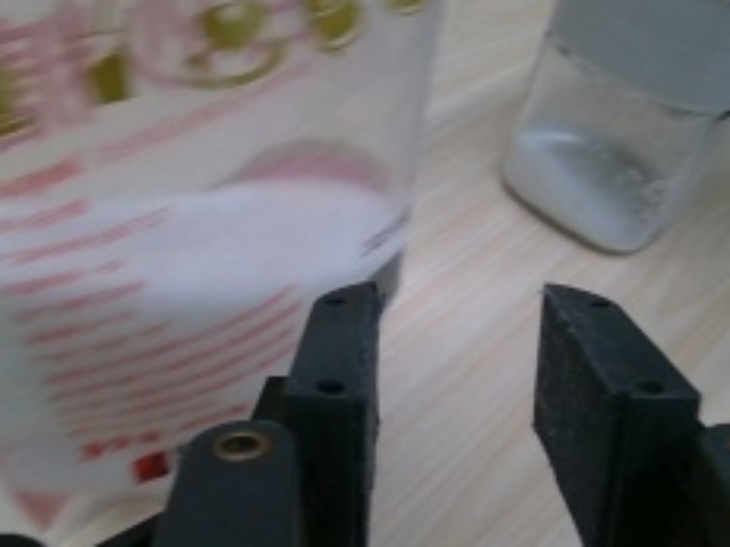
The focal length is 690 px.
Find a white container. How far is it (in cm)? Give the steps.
Pixel: (668, 36)
Endpoints: (557, 7), (725, 114)
Apparent span = sqrt((725 - 557)^2 + (114 - 7)^2) = 199 px
Physical span: about 6.7 cm
Distance from the camera = focal length * physical span / apparent span = 690 * 6.7 / 199 = 23.2 cm
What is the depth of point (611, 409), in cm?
8.1
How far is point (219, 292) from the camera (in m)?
0.127
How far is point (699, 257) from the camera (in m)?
0.287
